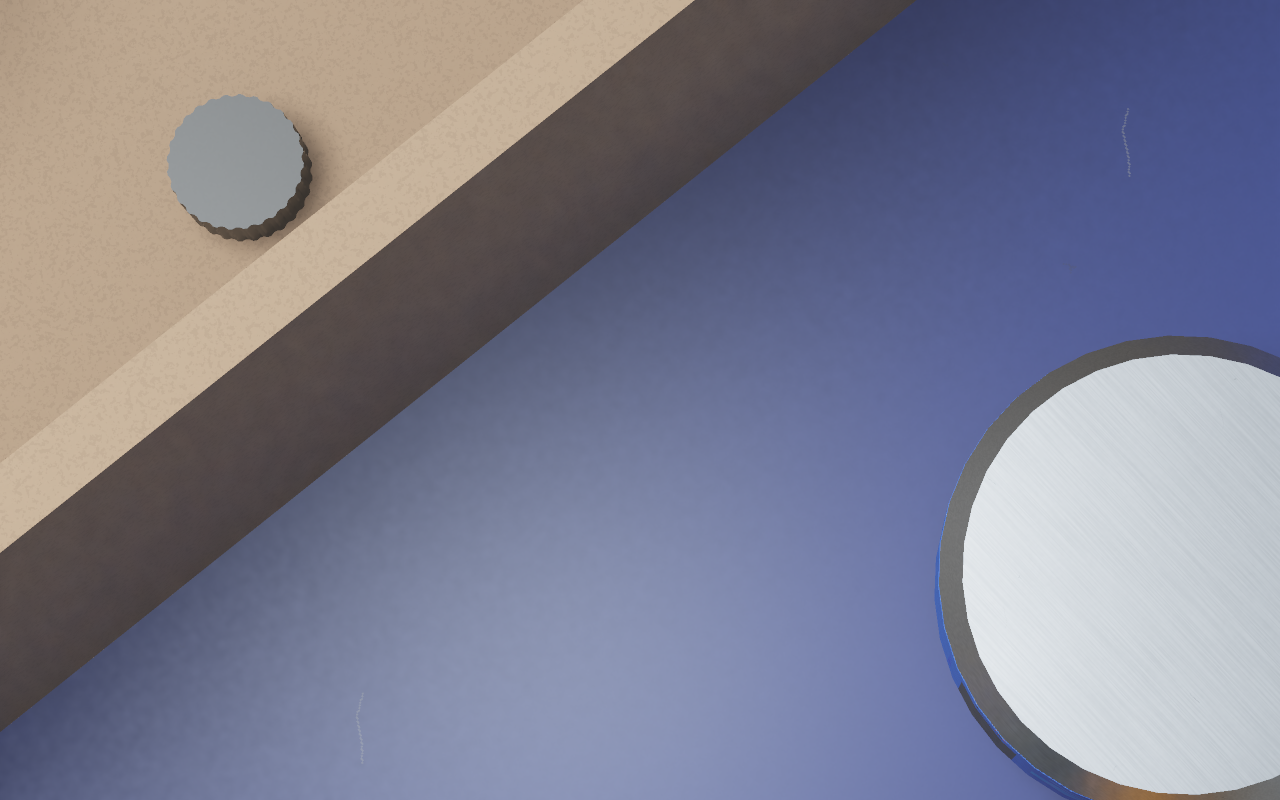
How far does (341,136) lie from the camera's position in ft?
2.319

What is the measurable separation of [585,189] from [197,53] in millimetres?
101

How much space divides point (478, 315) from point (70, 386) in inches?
3.25

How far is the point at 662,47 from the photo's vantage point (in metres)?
0.599

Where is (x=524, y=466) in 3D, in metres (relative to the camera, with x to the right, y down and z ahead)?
(-0.021, 0.012, 0.699)

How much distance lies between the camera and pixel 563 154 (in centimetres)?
61.5

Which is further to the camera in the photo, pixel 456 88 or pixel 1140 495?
pixel 456 88

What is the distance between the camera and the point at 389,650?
69.5 cm

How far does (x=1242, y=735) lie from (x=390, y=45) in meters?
0.204

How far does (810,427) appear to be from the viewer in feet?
2.288

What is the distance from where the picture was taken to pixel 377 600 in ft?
2.286

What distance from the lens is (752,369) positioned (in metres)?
0.700

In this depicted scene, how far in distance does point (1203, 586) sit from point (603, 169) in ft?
0.417

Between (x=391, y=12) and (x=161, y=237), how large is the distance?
6.1 cm

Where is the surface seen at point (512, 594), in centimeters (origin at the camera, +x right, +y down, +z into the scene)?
(-2.4, 3.6, 69.6)

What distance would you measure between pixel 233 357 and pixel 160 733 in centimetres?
13.4

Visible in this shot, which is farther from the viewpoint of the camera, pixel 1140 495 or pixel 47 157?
pixel 47 157

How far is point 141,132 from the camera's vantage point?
0.709m

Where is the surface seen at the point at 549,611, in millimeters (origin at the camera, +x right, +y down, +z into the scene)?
(-17, 39, 695)

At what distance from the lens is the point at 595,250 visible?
0.699m
